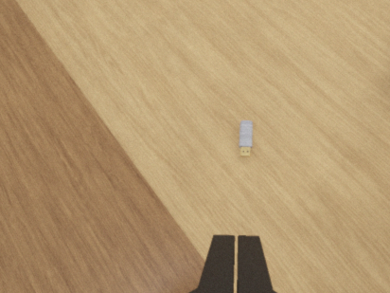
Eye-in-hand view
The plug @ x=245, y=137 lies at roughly 40 cm from the camera.
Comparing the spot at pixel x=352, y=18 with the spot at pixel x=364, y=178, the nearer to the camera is the spot at pixel x=364, y=178.
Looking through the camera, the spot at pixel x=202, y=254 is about 37 cm away.
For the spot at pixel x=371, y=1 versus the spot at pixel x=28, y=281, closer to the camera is the spot at pixel x=371, y=1.
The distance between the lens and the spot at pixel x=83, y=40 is 50 cm.
